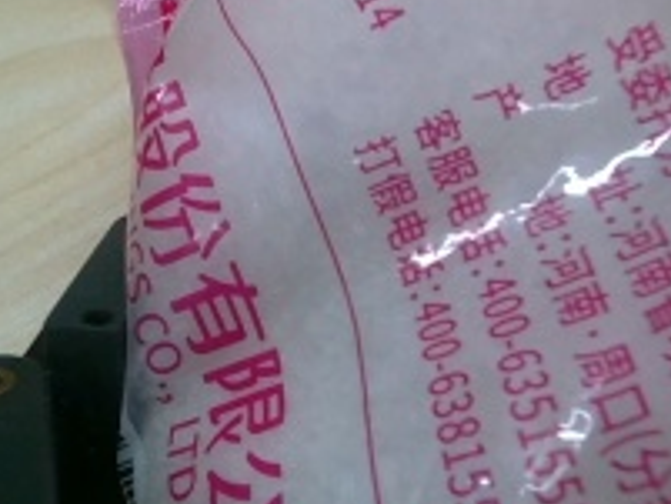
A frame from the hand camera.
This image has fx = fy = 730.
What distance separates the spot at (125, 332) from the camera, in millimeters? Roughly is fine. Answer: 81 mm.
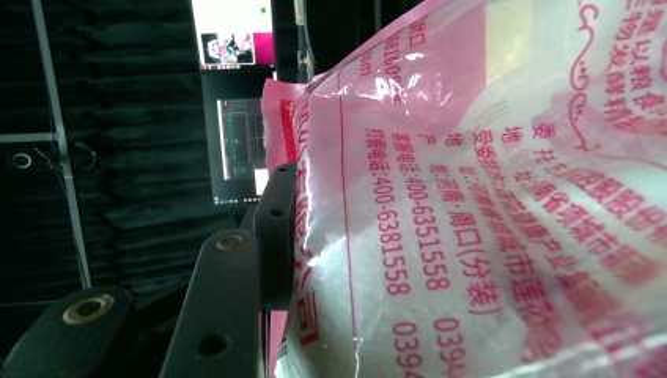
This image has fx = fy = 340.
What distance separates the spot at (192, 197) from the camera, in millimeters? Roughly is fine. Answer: 2015 mm.
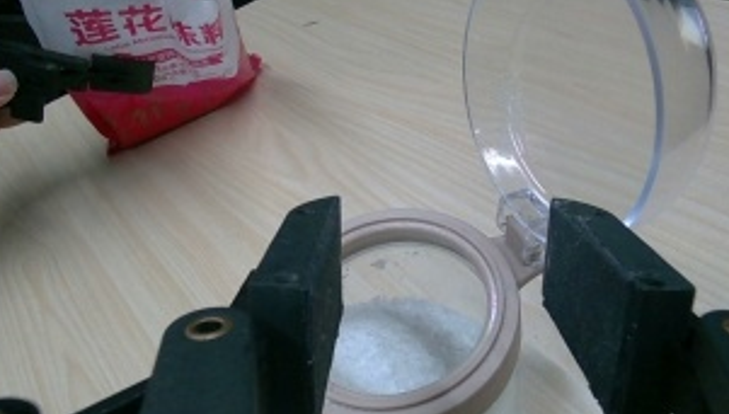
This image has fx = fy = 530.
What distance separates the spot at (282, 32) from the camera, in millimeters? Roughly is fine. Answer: 525 mm.
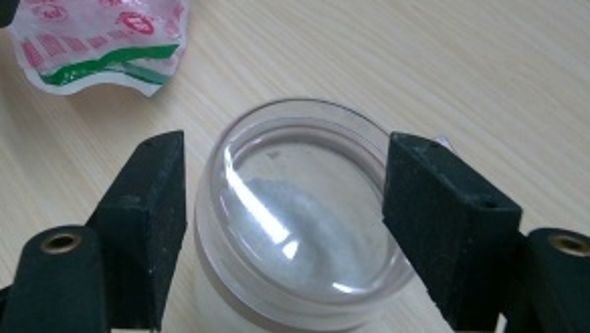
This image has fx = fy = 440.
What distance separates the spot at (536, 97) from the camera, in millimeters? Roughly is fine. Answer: 346 mm.
